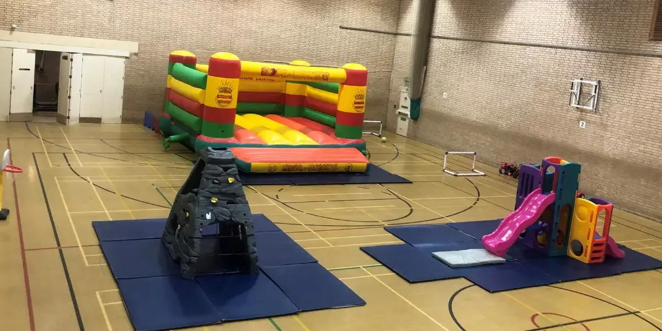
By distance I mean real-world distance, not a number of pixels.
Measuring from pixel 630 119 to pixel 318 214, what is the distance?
599cm

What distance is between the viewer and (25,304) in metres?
5.30

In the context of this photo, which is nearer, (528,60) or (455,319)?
(455,319)

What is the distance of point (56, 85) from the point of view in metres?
15.1

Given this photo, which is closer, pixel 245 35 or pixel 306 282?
pixel 306 282

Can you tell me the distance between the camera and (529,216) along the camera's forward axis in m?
7.74

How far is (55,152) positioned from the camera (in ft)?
36.0

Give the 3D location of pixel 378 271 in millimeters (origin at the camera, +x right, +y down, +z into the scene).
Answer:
(532, 1179, 6953)

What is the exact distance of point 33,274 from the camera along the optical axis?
5.92m

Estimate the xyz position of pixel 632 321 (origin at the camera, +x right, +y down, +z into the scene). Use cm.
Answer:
(301, 156, 621)

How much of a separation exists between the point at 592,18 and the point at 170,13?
30.1ft

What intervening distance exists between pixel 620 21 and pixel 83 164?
967 cm

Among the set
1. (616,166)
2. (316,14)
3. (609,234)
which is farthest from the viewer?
(316,14)

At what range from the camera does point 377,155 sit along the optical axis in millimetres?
13844

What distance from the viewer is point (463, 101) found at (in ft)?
48.7

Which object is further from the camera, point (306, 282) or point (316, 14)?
point (316, 14)

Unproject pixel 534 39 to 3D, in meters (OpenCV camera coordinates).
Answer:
(4.23, -2.61, 12.92)

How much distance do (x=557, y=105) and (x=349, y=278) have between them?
7518 mm

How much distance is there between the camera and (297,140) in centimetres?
1177

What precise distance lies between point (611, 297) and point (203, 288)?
4385 mm

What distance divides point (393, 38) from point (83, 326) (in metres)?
13.8

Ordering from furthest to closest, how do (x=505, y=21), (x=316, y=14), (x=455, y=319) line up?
(x=316, y=14) > (x=505, y=21) > (x=455, y=319)

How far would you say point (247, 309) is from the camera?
559cm
